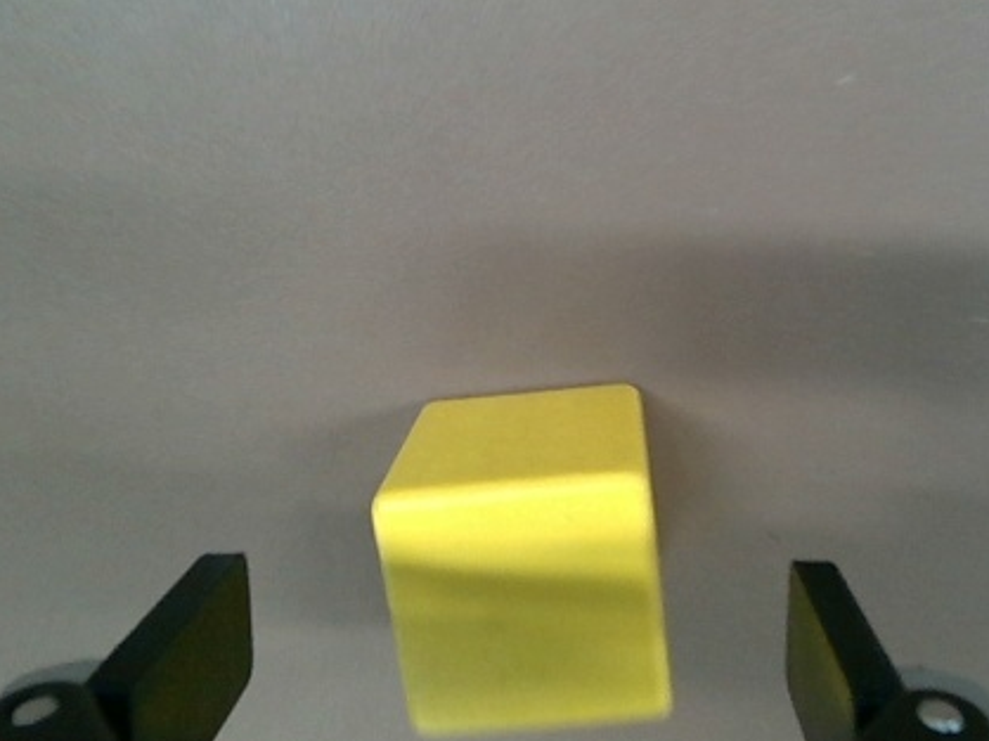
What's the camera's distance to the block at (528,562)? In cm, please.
Its depth is about 15.3 cm.

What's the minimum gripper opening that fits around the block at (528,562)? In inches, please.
Around 1.8 in, I'd say.

